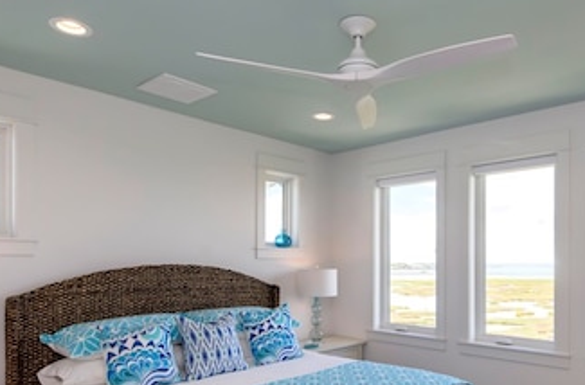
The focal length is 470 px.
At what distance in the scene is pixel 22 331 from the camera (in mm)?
2887

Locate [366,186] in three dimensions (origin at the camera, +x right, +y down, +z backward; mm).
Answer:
(735, -39, -4532)

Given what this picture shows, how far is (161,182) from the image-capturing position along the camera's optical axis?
374cm

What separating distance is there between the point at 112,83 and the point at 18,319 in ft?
5.00

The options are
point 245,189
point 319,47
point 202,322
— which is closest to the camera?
point 319,47

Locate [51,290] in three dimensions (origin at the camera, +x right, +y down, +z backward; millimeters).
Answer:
(-1417, 618, -3040)

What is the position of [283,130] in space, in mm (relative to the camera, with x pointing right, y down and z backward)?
(-36, -487, -4144)

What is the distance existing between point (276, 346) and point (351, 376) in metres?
0.73

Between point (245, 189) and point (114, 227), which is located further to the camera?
point (245, 189)

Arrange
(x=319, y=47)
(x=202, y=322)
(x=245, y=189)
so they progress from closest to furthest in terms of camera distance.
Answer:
1. (x=319, y=47)
2. (x=202, y=322)
3. (x=245, y=189)

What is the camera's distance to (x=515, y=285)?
11.1 feet

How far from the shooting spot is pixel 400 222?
4.32 m

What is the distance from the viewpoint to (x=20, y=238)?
3.06 metres

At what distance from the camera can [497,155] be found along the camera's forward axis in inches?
139

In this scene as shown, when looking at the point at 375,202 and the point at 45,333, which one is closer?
the point at 45,333

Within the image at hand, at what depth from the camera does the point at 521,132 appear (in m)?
3.43

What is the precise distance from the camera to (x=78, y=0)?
2.31m

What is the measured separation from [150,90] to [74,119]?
510 millimetres

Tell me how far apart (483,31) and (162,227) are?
256 centimetres

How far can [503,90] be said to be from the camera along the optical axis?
9.86ft

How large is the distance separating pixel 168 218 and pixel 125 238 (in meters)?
0.36

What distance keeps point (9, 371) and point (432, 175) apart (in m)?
3.27
